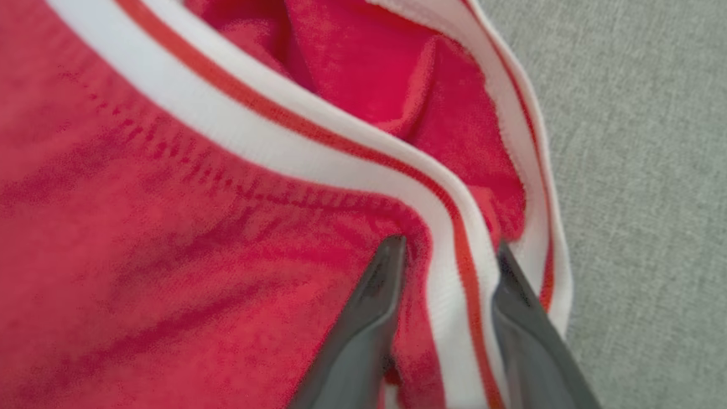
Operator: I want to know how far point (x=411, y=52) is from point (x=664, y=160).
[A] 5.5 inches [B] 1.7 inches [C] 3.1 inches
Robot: C
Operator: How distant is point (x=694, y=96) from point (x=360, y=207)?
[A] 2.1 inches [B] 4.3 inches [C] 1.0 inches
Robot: B
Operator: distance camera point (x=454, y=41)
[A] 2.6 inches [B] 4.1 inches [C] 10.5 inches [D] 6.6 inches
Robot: B
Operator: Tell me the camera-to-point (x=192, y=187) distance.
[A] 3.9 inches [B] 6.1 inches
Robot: A
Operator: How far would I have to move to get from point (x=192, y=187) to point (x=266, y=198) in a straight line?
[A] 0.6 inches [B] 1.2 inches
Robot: A
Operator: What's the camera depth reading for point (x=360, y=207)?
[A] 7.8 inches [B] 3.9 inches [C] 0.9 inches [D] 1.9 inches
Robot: B
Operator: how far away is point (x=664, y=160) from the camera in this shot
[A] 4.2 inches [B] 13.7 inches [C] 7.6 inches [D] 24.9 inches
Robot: A
